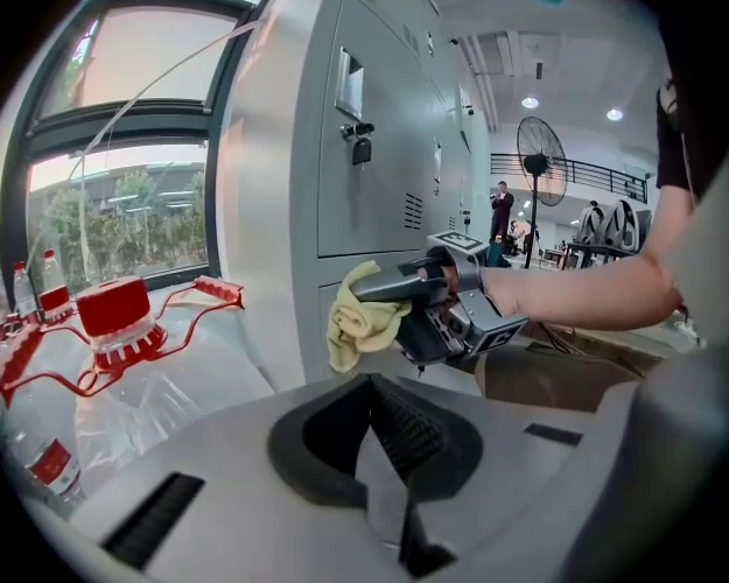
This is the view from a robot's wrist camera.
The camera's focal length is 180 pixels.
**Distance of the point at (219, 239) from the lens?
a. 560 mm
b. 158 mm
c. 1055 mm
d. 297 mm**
a

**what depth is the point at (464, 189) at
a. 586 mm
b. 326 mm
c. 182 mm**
a

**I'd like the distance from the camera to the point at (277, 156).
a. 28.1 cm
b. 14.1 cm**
b

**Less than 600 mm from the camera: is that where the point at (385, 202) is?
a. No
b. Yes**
b

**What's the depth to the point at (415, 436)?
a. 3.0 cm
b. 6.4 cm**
b

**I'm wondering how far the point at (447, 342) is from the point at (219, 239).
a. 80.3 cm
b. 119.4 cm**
a

